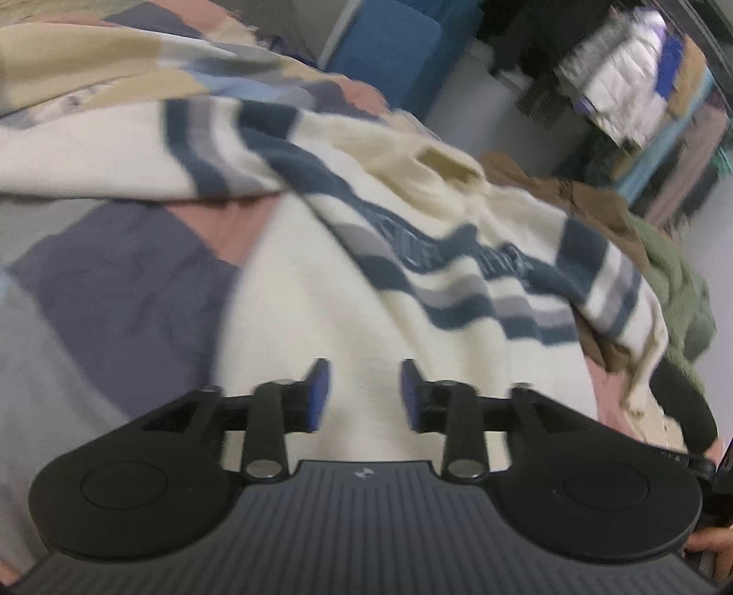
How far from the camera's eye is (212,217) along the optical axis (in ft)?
0.965

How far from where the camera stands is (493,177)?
2.365 feet

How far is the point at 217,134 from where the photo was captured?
337mm

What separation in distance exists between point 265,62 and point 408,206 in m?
0.480

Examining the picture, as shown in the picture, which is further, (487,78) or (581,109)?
(487,78)

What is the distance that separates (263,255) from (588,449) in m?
0.242

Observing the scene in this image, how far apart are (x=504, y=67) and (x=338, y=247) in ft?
4.682

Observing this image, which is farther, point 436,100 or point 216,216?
point 436,100

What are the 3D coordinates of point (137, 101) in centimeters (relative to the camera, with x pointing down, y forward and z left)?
(-23.9, 31.5, 29.4)

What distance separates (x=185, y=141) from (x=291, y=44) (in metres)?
1.347

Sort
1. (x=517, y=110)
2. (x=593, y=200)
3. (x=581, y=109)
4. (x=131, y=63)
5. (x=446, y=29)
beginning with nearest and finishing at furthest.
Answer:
(x=131, y=63) < (x=593, y=200) < (x=581, y=109) < (x=446, y=29) < (x=517, y=110)

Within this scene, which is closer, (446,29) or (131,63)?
(131,63)

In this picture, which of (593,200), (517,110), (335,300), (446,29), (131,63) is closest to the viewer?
(335,300)

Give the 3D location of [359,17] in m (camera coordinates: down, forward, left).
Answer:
(-1.206, 1.171, 0.038)

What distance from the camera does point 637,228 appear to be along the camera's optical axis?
2.298ft

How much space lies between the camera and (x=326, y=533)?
4.4 cm

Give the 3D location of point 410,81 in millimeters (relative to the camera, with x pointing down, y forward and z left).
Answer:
(-931, 1326, -188)

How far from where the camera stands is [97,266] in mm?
192

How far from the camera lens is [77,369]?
144 mm

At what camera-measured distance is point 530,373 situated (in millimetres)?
315

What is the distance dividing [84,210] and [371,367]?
0.883ft

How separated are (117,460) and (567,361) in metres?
0.424

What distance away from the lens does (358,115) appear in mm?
663
